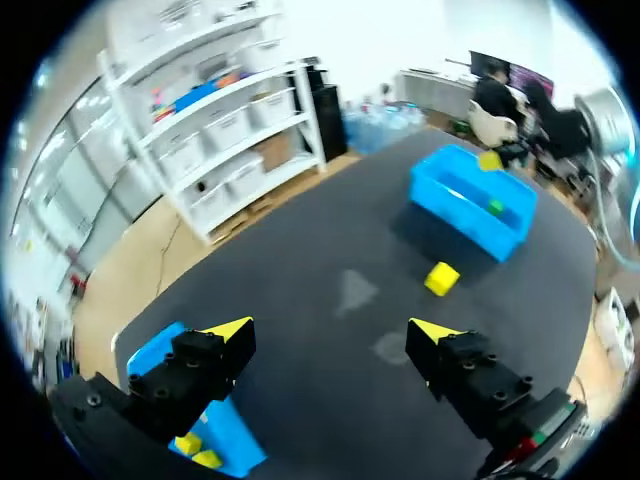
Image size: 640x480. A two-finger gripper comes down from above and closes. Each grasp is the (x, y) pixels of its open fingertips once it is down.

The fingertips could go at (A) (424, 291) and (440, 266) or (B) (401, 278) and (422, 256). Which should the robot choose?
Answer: A

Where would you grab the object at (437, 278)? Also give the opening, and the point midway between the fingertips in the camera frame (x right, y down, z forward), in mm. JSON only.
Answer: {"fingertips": [[422, 299], [454, 266]], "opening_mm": 79, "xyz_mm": [160, 55, 274]}

